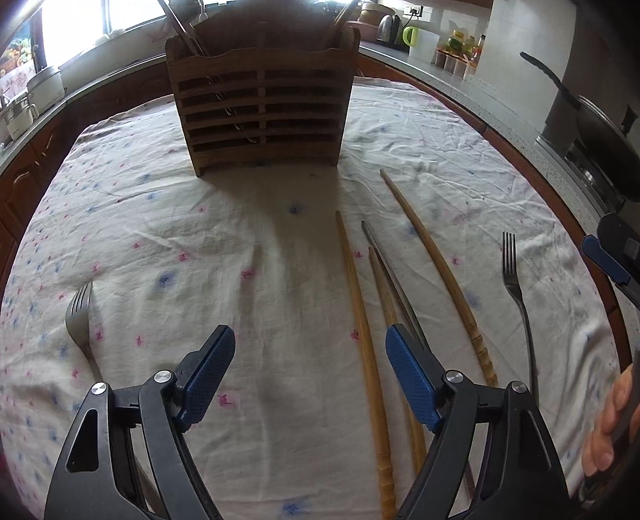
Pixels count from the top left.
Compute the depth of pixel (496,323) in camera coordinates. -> 0.144 m
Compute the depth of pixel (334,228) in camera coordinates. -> 0.181 m
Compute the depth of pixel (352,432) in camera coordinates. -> 0.106 m
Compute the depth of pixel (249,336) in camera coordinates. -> 0.133 m
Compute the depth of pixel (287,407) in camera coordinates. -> 0.112 m
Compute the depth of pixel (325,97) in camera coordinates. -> 0.169 m
